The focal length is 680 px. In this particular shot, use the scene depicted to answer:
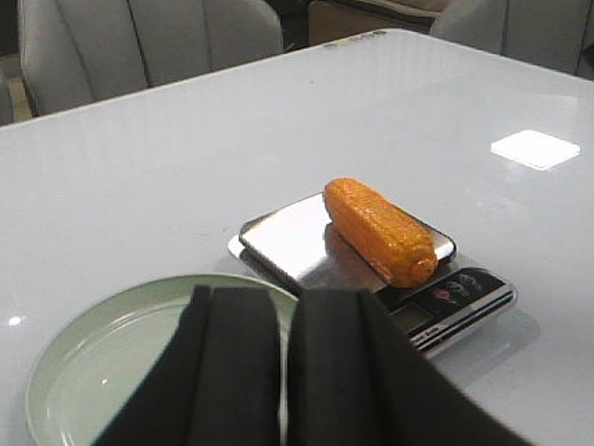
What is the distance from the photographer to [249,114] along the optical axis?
0.88 meters

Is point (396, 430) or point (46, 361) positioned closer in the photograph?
point (396, 430)

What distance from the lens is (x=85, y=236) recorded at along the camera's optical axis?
641 millimetres

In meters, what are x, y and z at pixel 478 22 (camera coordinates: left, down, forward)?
(-0.310, -0.342, 1.154)

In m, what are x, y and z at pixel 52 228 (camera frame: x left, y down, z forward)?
(0.235, 0.005, 0.654)

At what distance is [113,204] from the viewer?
69.0cm

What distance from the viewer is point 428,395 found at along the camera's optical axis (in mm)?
83

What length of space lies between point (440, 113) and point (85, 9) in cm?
67.1

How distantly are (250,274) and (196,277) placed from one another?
0.204ft

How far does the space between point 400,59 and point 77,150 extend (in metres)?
0.52

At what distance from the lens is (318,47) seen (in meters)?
1.11

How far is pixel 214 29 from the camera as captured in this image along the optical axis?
1264 mm

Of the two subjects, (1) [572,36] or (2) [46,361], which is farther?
(1) [572,36]

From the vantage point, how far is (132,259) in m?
0.61

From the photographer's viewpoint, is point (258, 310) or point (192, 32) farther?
point (192, 32)

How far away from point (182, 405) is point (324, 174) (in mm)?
661

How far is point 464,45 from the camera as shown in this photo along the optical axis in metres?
1.16
